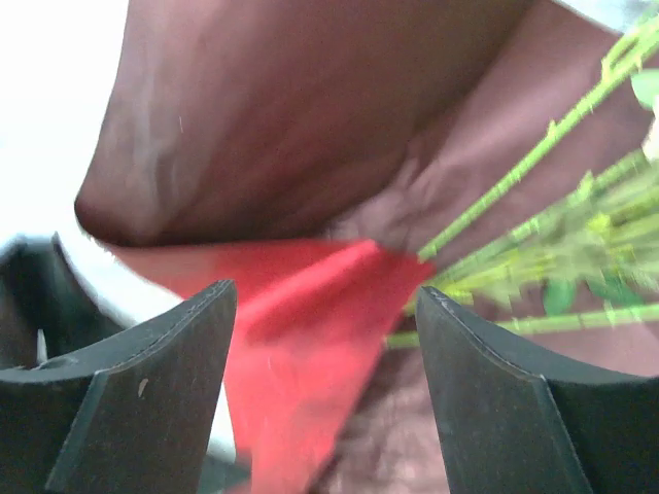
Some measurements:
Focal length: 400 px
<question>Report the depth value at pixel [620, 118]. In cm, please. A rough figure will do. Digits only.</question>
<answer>28</answer>
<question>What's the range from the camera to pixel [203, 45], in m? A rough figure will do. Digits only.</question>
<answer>0.23</answer>
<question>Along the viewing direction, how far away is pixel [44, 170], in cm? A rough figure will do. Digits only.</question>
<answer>56</answer>
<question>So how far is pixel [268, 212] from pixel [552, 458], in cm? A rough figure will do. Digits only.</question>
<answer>28</answer>
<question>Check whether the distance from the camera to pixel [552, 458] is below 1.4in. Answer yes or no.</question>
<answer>No.</answer>
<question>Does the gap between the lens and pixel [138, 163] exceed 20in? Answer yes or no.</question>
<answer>No.</answer>
